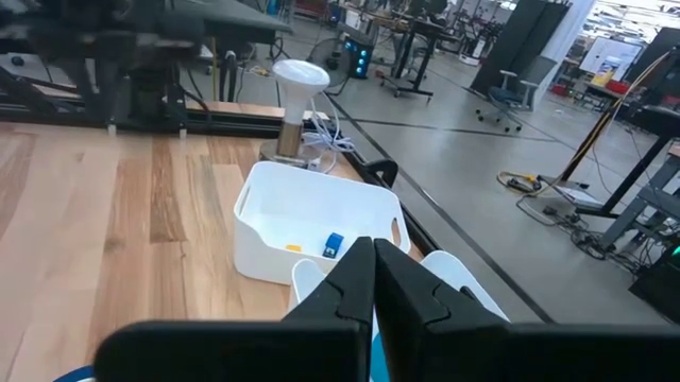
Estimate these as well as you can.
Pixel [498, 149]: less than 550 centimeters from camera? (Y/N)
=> Y.
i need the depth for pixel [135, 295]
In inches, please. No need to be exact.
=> 13
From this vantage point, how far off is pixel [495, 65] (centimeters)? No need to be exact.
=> 550
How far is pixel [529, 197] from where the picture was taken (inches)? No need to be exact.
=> 131
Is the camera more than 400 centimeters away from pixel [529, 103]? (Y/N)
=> Y.
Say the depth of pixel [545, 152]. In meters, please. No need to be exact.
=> 4.66
